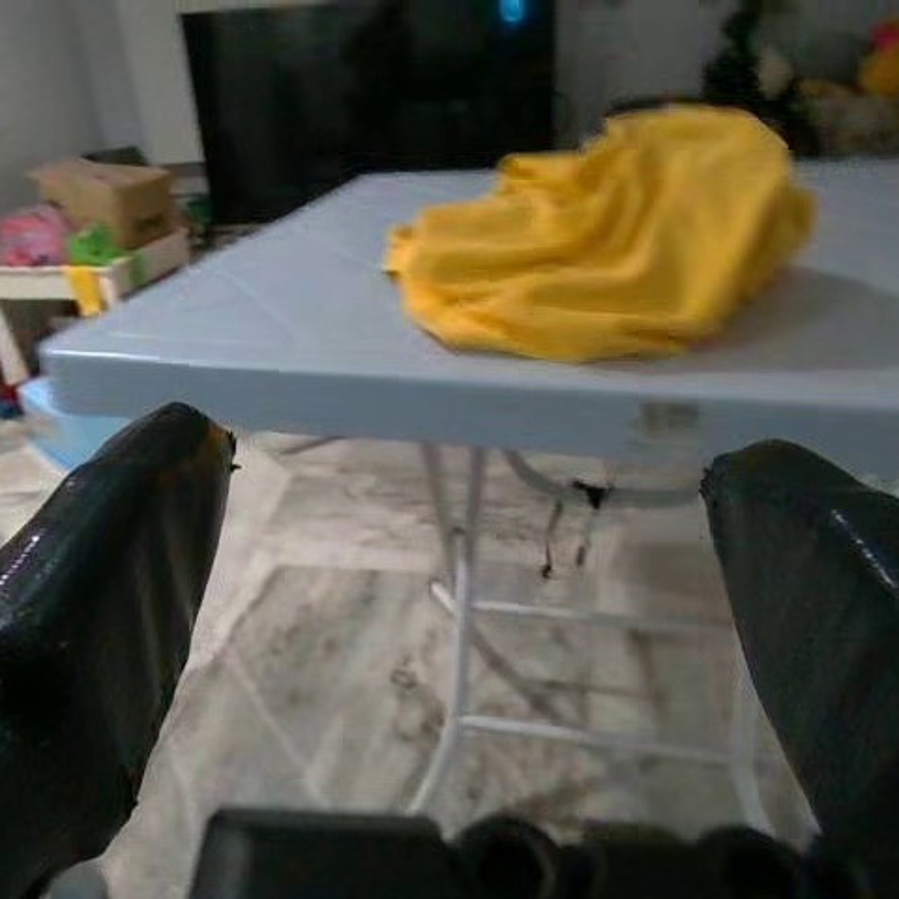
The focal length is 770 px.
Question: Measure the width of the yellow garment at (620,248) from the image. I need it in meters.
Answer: The yellow garment at (620,248): about 0.224 m.

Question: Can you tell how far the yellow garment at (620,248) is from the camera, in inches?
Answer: About 17.4 in.

